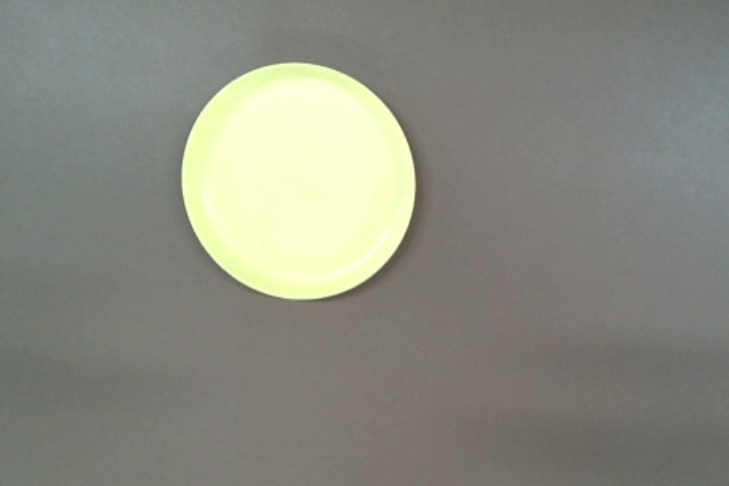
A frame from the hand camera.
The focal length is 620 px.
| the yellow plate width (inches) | 7 |
